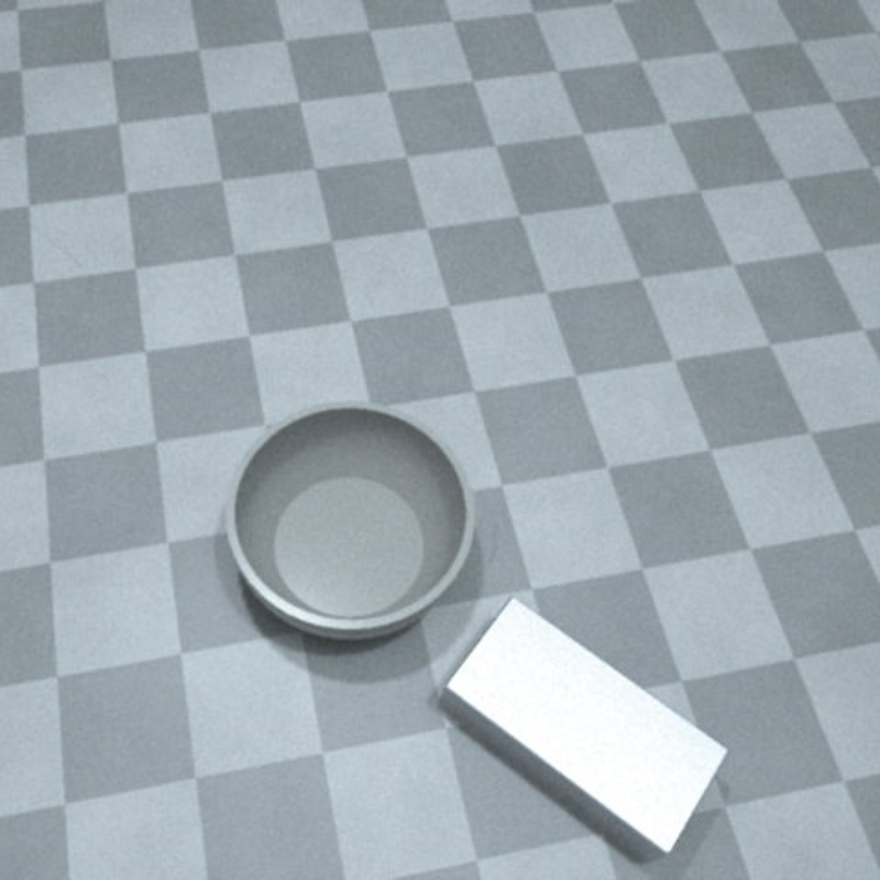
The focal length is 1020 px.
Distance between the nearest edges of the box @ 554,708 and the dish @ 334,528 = 1.9 centimetres
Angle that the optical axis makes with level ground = 61°
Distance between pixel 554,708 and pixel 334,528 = 10.9 centimetres
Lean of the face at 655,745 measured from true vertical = 90°
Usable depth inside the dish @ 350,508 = 3.4 centimetres
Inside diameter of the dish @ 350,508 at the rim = 8.3 centimetres
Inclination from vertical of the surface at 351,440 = 22°
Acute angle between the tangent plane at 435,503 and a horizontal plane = 59°
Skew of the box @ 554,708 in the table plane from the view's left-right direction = 36°
